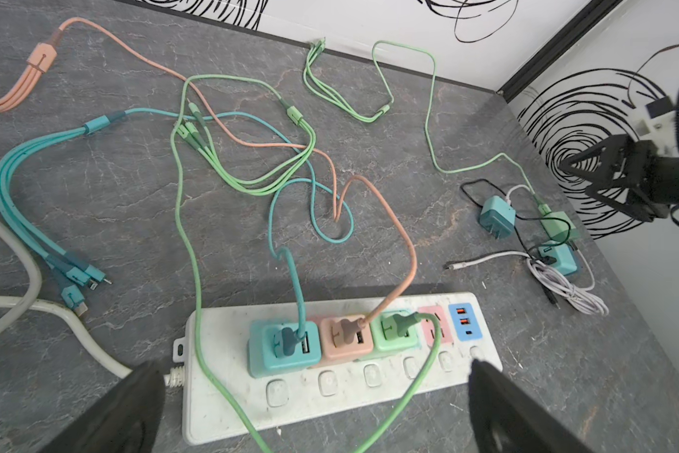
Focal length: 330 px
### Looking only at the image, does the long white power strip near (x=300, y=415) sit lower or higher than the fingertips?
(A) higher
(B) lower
B

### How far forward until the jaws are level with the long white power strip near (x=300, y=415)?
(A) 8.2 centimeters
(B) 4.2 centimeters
A

